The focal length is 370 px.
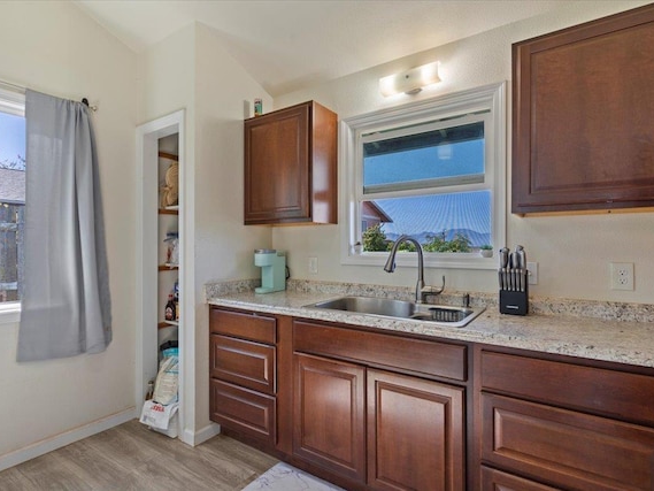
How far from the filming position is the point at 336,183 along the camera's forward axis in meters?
2.57

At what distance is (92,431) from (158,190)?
1.74m

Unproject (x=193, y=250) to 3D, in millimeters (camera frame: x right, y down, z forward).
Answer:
(-845, 29, 2317)

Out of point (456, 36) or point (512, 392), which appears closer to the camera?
point (512, 392)

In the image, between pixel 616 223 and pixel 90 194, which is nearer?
pixel 616 223

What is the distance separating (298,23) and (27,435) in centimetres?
298

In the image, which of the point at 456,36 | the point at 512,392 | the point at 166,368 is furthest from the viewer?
the point at 166,368

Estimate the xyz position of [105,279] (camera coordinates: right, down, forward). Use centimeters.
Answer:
(-153, 24, 251)

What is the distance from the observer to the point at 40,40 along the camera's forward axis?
7.41 ft

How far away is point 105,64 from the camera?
2.57 meters

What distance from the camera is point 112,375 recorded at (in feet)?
8.57

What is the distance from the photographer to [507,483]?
1420mm

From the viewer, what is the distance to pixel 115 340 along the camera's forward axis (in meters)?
2.63

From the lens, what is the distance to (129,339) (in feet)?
8.91

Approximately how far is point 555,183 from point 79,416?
10.1 feet

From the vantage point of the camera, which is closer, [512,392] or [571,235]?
[512,392]

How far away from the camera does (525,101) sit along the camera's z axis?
1633 mm

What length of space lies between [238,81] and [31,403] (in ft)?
8.09

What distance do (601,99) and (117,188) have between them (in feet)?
9.35

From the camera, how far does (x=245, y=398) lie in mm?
2236

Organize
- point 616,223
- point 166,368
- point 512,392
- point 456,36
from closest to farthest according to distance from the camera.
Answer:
1. point 512,392
2. point 616,223
3. point 456,36
4. point 166,368

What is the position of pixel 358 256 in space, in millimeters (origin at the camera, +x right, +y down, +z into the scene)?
(209, 79, 2519)

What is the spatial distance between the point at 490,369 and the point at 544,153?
3.07 feet
